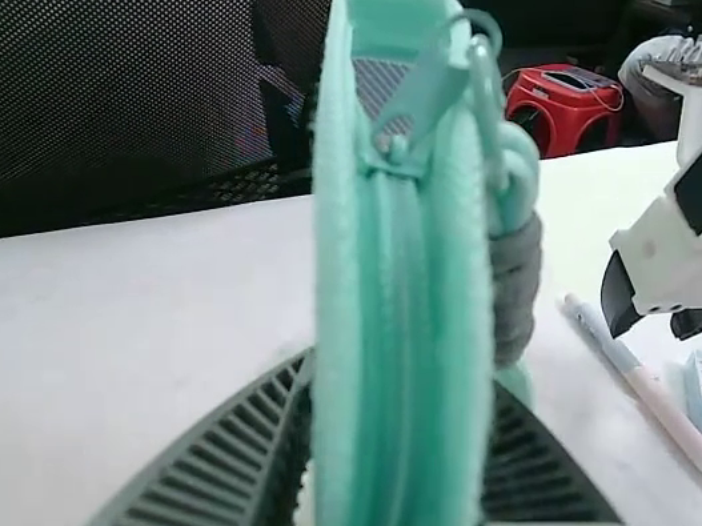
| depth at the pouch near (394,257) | 9.6 cm. |
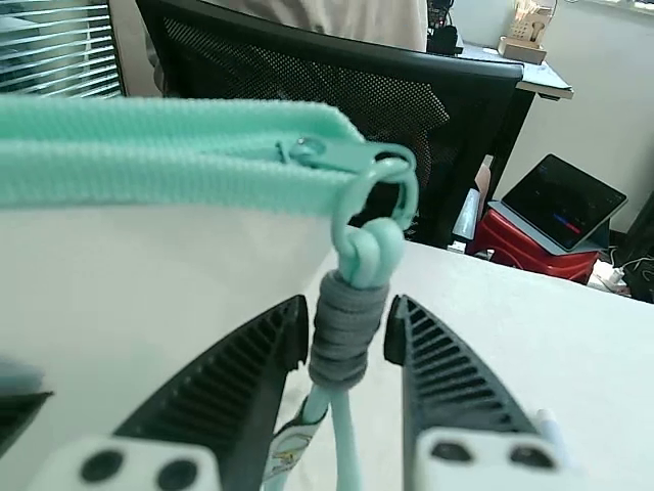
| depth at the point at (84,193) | 9.3 cm. |
